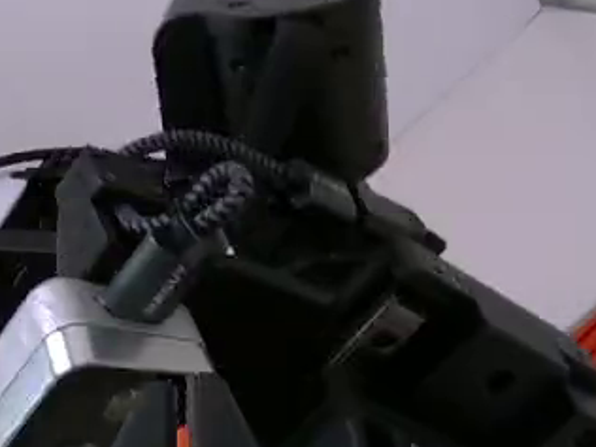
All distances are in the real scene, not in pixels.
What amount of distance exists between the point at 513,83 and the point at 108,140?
1.458ft

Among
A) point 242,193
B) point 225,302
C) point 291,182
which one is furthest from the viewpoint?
point 291,182

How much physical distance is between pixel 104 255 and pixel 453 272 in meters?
0.081

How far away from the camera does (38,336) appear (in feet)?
0.462

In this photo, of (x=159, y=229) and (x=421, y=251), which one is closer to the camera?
(x=159, y=229)

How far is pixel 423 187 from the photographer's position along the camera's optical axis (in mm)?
789

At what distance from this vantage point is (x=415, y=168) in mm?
822

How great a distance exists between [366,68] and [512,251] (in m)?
0.447

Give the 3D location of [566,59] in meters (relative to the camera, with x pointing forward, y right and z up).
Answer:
(0.789, 0.271, 0.169)

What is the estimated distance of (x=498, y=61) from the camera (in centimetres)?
87.9

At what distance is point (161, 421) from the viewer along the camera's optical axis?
79 mm

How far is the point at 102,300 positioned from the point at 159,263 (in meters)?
0.015

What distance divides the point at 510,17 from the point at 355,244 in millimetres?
749

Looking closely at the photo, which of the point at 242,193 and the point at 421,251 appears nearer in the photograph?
the point at 242,193

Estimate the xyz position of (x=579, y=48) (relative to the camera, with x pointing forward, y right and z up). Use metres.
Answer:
(0.789, 0.284, 0.180)

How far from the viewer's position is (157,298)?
0.491ft

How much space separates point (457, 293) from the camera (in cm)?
17.3

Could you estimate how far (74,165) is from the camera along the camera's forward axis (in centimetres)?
16.6

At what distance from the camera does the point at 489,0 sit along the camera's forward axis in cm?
87.7

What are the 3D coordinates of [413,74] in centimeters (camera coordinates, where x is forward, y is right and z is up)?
(88.1, 13.3, 17.5)

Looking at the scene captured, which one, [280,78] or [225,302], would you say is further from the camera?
[280,78]

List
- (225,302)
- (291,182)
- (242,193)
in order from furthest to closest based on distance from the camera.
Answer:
1. (291,182)
2. (225,302)
3. (242,193)

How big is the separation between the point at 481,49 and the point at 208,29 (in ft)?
2.419
